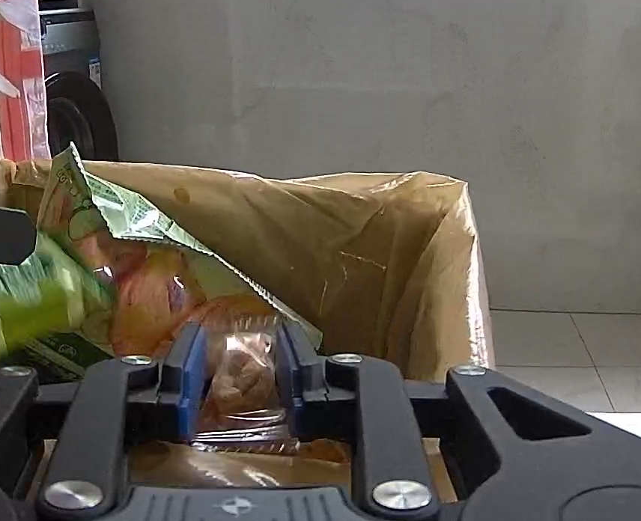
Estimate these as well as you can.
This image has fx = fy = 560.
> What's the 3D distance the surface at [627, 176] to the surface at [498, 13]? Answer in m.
0.58 metres.
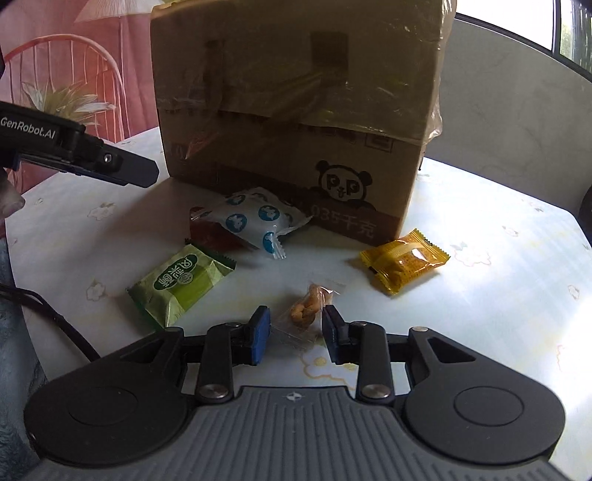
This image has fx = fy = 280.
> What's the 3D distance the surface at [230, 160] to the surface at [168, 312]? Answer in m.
0.16 metres.
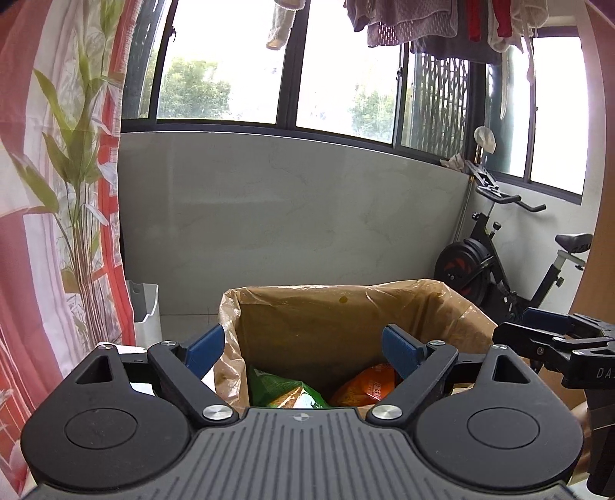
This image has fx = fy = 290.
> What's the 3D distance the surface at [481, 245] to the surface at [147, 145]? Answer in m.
1.88 metres.
